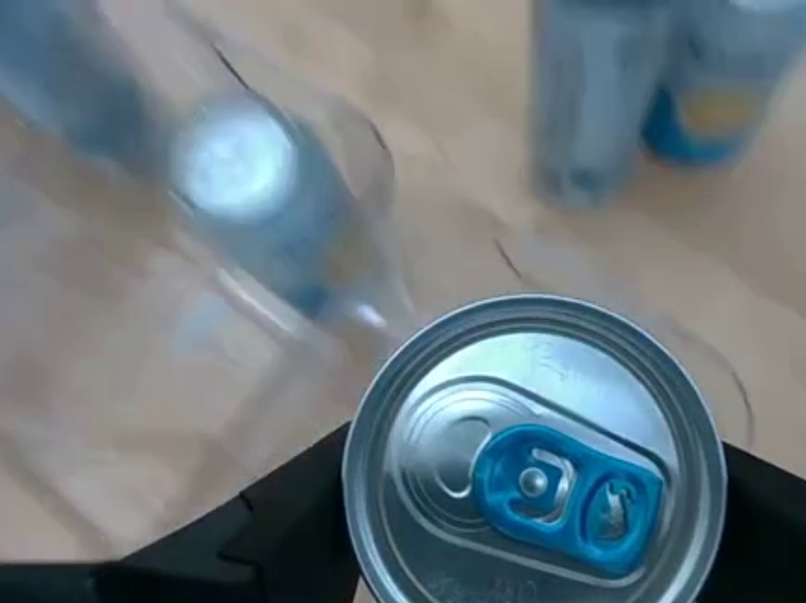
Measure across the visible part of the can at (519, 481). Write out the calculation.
Real size ≈ 5.0 cm
Opposite edges: (343, 481), (725, 481)
Size in pixels = 725 − 343 = 382 px
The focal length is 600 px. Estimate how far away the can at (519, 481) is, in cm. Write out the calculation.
Distance from the camera = focal length × real size ÷ size in pixels = 600 × 5.0 ÷ 382 = 7.9 cm
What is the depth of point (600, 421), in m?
0.08
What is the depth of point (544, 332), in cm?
8.1
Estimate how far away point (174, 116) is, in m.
0.38
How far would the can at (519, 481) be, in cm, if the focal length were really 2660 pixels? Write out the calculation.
Distance from the camera = focal length × real size ÷ size in pixels = 2660 × 5.0 ÷ 382 = 34.8 cm
